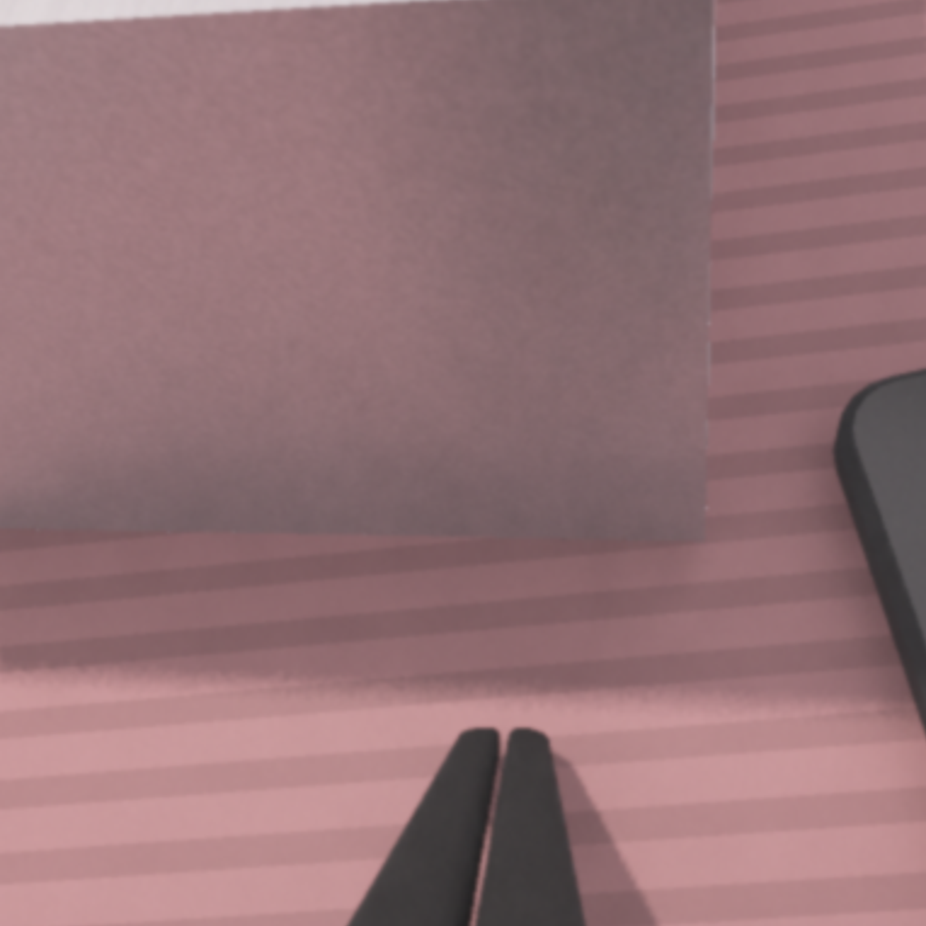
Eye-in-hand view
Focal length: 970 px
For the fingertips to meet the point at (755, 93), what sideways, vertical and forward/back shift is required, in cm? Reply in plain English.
The point at (755, 93) is 4.1cm right, 8.9cm up and 7.8cm forward.

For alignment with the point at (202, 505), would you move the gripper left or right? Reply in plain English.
I'm going with left.

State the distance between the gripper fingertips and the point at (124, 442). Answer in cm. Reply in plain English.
Approximately 6.3cm.

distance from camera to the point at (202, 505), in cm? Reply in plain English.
The camera is 14.3cm from the point at (202, 505).

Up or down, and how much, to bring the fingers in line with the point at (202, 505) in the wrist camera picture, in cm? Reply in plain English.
2.6cm up in the tool frame.

